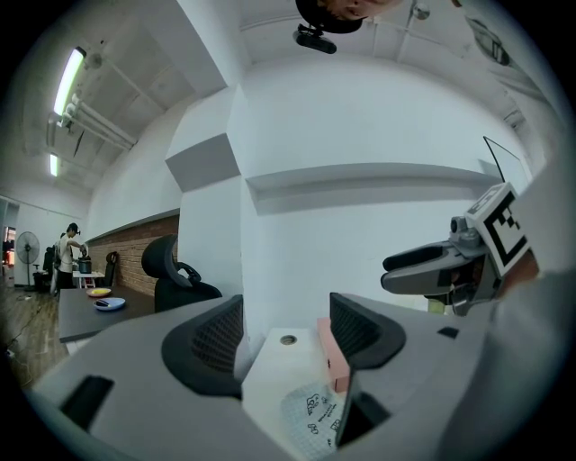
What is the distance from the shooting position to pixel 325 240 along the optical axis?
0.674 meters

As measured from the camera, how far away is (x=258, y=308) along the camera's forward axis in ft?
1.991

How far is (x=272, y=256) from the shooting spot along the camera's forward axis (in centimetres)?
71.0

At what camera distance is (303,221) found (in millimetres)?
712

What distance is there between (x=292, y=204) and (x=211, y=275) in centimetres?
54.3

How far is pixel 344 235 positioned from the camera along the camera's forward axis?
661mm

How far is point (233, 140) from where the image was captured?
20.85 inches

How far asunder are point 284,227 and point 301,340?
0.540m

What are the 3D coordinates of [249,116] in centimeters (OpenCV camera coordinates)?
(-24.0, -72.7, 70.9)

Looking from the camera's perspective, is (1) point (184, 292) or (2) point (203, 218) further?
(2) point (203, 218)

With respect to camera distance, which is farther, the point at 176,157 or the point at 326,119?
the point at 326,119

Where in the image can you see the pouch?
(315,414)

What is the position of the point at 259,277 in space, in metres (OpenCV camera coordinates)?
(-0.142, 0.249, 0.671)

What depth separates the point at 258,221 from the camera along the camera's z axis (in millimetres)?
749

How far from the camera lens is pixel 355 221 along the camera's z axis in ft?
2.171

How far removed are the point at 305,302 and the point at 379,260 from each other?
433 millimetres

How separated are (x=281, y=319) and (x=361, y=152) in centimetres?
92.6

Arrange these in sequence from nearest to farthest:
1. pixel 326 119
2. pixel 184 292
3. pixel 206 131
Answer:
pixel 184 292 < pixel 206 131 < pixel 326 119
